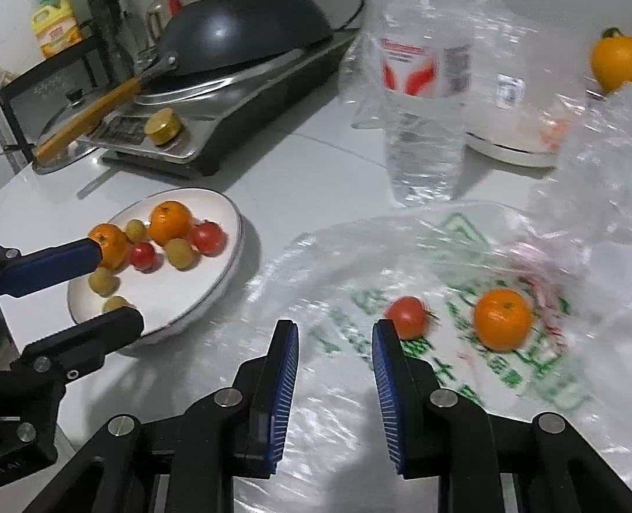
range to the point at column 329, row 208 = 34 centimeters
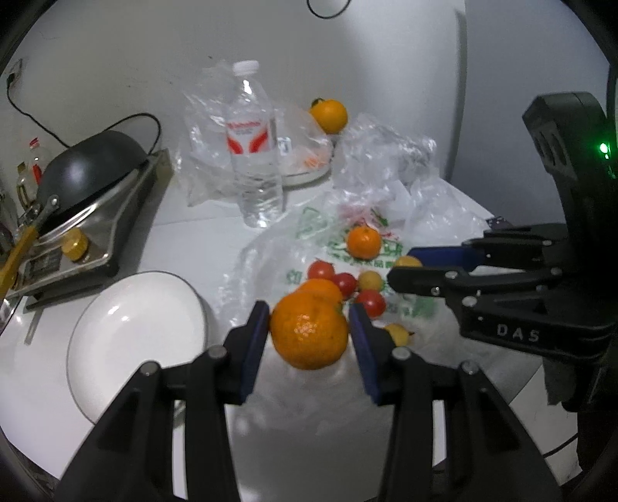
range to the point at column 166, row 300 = 21 centimeters
